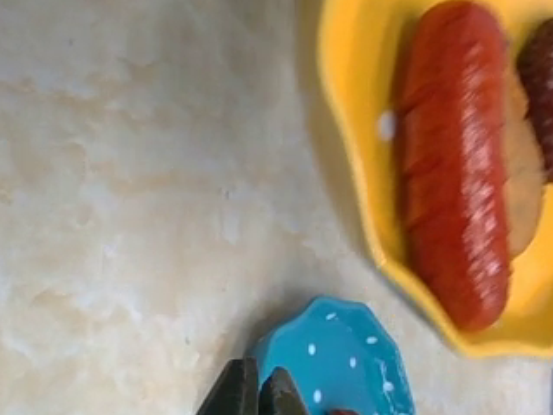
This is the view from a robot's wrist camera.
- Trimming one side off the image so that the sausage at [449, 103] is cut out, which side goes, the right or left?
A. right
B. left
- A
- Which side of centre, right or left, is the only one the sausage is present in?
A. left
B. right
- B
